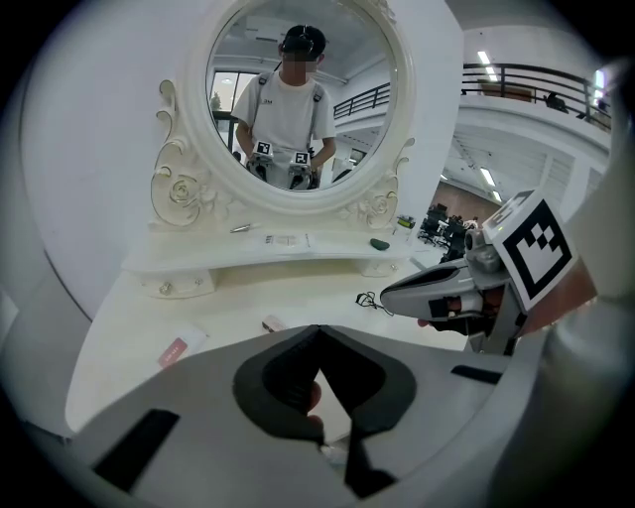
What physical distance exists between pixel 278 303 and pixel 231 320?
0.10m

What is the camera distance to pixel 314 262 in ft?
1.45

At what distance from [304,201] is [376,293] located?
0.30 m

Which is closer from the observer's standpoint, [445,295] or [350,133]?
[445,295]

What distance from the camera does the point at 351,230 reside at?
45.5cm

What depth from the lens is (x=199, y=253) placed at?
235mm

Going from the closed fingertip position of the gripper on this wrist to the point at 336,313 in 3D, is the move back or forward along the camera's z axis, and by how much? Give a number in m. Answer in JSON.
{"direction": "forward", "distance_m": 0.193}

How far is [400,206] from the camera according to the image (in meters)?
0.51

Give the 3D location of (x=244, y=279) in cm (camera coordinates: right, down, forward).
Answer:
(-17.2, 6.1, 33.0)

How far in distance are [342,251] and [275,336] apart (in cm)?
27.6

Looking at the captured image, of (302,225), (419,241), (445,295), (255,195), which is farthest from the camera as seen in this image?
(419,241)

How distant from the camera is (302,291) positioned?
33.9cm

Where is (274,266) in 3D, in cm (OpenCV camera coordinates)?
(-11.6, 3.5, 39.0)

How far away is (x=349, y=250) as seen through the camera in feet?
1.16

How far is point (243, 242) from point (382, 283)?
0.39 m

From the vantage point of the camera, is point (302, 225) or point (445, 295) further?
point (302, 225)

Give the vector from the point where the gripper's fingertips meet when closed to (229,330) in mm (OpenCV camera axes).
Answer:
(-160, 81, 110)

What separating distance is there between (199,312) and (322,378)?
0.25m

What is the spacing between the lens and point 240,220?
321 millimetres

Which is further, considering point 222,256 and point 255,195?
point 255,195

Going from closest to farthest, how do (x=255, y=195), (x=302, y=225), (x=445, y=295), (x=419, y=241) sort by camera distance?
(x=445, y=295), (x=255, y=195), (x=302, y=225), (x=419, y=241)

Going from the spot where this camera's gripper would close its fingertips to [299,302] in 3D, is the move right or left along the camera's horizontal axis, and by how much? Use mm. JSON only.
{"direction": "left", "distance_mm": 48}

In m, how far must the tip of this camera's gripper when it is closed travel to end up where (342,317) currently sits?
0.21

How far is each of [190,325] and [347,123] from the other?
5308 mm

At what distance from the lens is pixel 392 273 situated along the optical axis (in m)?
0.44

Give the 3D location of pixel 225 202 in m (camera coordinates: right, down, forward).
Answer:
(-0.201, -0.110, 0.289)

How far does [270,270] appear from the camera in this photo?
375mm
